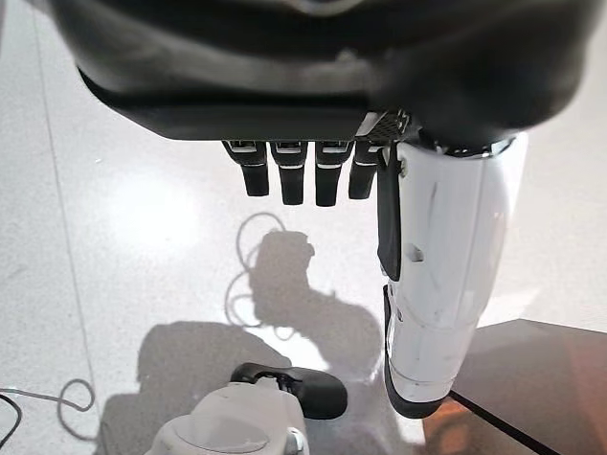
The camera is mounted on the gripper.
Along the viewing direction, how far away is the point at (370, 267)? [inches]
Maybe 21.2 inches.
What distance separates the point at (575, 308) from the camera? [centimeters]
The depth is 53.3 centimeters.
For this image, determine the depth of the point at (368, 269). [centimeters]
That's 53.8 centimeters.
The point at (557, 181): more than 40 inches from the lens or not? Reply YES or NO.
NO
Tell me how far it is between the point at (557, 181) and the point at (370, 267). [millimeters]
Around 435 millimeters, point to point.
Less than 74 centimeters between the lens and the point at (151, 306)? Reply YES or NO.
YES
